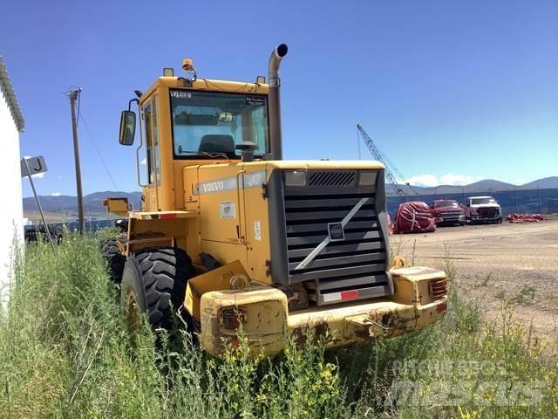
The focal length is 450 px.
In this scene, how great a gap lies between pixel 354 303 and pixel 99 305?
236 cm

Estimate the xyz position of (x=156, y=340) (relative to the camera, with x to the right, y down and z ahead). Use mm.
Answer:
(-1122, 1202, 4152)

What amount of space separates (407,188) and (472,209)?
4310 centimetres

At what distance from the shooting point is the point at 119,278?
20.6 feet

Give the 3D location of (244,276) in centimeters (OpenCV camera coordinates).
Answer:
(-29, 57, 386)

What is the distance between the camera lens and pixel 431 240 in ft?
61.1

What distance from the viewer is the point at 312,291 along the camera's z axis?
12.5 feet

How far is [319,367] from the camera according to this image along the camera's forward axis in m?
3.06

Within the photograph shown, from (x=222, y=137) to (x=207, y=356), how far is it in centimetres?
256

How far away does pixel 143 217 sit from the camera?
4.71 metres

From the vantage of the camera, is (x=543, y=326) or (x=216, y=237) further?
(x=543, y=326)

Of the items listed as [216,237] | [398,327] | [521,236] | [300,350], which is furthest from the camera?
[521,236]

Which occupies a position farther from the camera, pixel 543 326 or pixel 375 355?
pixel 543 326

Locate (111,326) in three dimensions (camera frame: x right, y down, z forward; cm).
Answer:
(-153, 106, 412)

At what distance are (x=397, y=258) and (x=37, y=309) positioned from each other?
4084 millimetres

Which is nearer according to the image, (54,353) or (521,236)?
(54,353)

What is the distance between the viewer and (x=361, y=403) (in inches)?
142

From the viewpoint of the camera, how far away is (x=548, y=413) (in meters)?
3.16

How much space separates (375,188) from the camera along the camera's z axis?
13.6 ft

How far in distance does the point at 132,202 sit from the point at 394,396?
502 cm

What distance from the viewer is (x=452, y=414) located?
3438mm

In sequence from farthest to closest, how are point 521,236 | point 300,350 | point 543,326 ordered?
1. point 521,236
2. point 543,326
3. point 300,350

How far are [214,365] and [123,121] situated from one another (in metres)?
3.77
